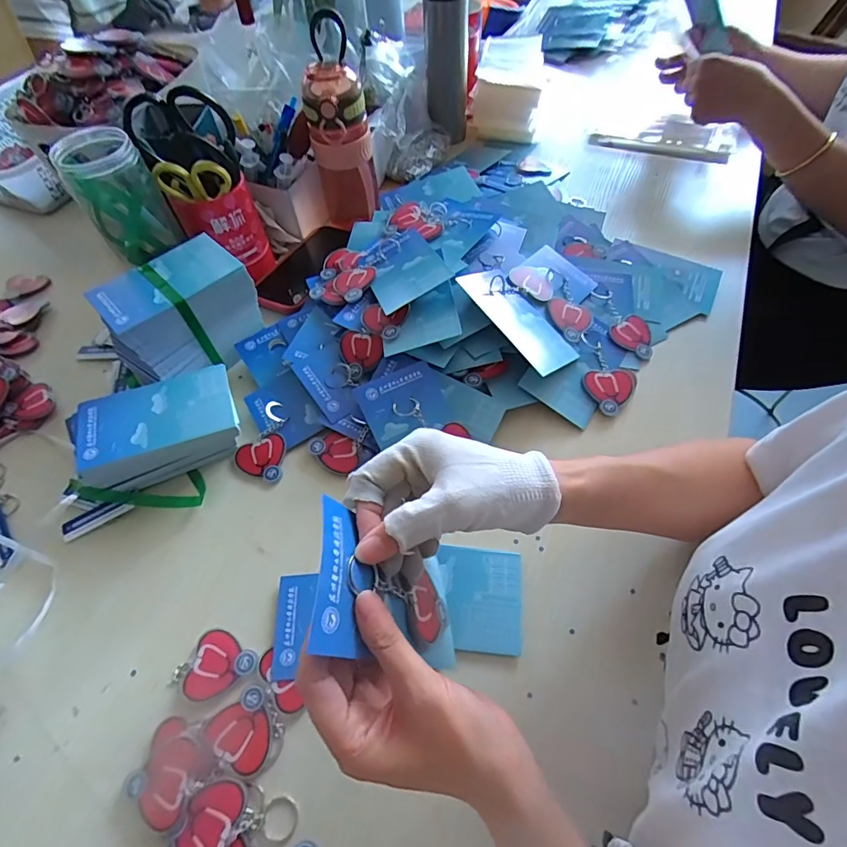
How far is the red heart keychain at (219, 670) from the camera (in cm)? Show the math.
Edge pixels: (236, 639), (186, 698)
Real size ≈ 6.0 cm
Size in the image = sqrt((236 - 186)^2 + (698 - 639)^2) = 77 px
Focal length ≈ 470 px
Depth = focal length * real size / size in the image = 470 * 6.0 / 77 = 36.6 cm
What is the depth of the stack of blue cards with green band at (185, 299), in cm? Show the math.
Edge pixels: (116, 351), (252, 281)
Real size ≈ 16.4 cm
Size in the image = sqrt((252 - 116)^2 + (351 - 281)^2) = 153 px
Depth = focal length * real size / size in the image = 470 * 16.4 / 153 = 50.4 cm
